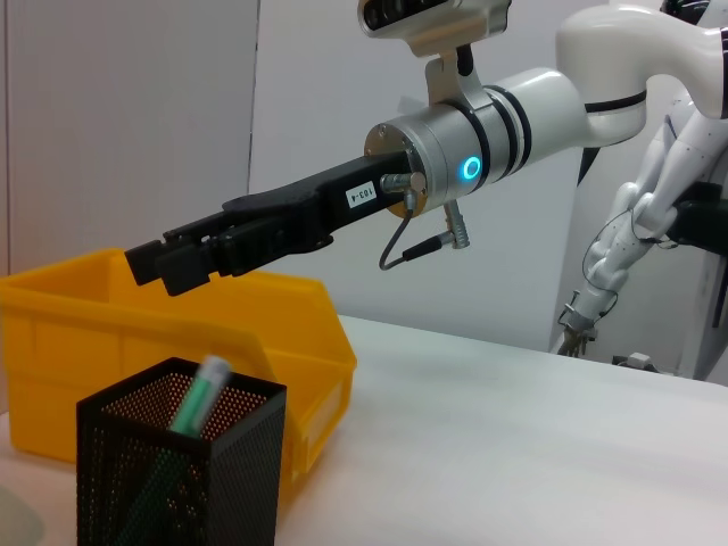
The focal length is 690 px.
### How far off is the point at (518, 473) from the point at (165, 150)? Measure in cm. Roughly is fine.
45

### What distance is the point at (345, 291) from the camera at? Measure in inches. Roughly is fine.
35

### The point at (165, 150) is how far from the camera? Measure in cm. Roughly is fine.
70

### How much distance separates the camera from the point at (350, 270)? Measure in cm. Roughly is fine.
89

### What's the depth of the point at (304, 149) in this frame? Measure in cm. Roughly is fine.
87

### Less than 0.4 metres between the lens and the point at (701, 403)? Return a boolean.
false

